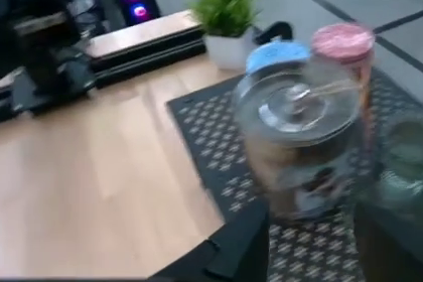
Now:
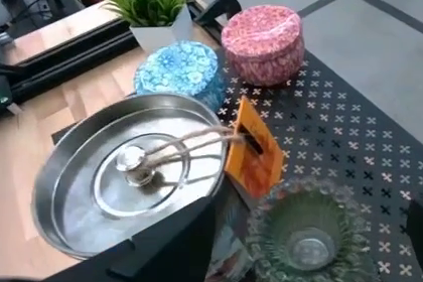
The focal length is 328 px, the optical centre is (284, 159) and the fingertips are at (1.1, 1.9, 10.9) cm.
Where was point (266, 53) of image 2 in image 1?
[348, 56]
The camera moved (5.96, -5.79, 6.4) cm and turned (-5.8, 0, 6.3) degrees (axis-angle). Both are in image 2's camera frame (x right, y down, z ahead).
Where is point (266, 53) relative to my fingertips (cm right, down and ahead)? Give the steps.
In image 1: (348, 56)
Lens distortion: small
Without the rotation = (348, 56) rotated by (5.8, 0, -6.3) degrees = (336, 11)
Shift in x = 336 - 266 = 70 px
Pixels from centre = 336 - 284 = 52 px
Depth = (focal length × move right - pixels from centre × move ahead) / shift = (328 × 5.96 - 52 × 6.4) / 70 = (1954.88 - 332.8) / 70 = 1622.08 / 70 = 23.2 cm
Right of the camera = (x - centre x) × depth / focal length = (266 - 284) × 23.2 / 328 = -1.3 cm
Down from the camera = (y - centre y) × depth / focal length = (53 - 159) × 23.2 / 328 = -7.5 cm
Offset = (right, down, depth) - fingertips = (-1.3, -7.5, 23.2) - (1.1, 1.9, 10.9) = (-2.4, -9.4, 12.3) cm
Between the fingers? no
